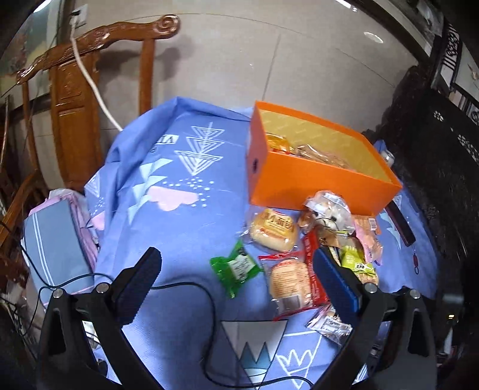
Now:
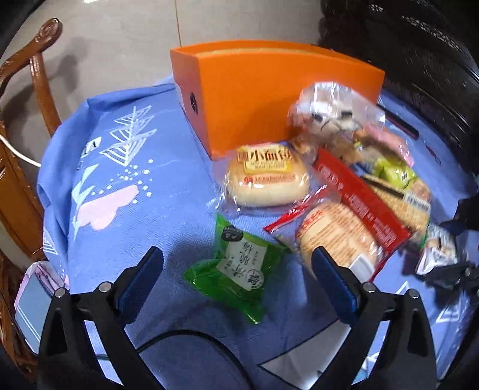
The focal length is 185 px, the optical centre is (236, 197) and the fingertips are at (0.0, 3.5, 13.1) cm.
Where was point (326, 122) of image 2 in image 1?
[319, 218]
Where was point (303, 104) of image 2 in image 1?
[312, 202]
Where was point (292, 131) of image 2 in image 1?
[306, 207]
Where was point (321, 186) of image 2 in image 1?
[299, 249]
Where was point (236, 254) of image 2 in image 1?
[240, 261]
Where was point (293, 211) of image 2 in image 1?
[277, 255]
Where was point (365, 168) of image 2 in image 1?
[337, 250]
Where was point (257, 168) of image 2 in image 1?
[270, 226]
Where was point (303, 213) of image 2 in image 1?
[282, 259]
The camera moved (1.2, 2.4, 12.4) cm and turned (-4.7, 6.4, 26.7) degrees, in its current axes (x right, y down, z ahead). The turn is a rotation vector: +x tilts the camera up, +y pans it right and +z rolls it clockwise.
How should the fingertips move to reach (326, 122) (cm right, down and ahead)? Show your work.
Same point in image 1: (319, 218)
Lens distortion: too large to triangulate
Estimated depth ≈ 13.6 cm
Right of the camera ≈ 7.7 cm
Down from the camera ≈ -6.5 cm
From the fingertips = (right, down, depth) - fingertips = (7.7, -6.5, 13.6) - (0.0, 3.5, 13.1) = (7.7, -10.0, 0.5) cm
Between the fingers? no
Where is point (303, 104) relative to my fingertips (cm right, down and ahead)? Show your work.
Same point in image 1: (312, 202)
Lens distortion: too large to triangulate
Estimated depth ≈ 13.7 cm
Right of the camera ≈ 5.7 cm
Down from the camera ≈ -7.9 cm
From the fingertips = (right, down, depth) - fingertips = (5.7, -7.9, 13.7) - (0.0, 3.5, 13.1) = (5.7, -11.4, 0.6) cm
Between the fingers? no
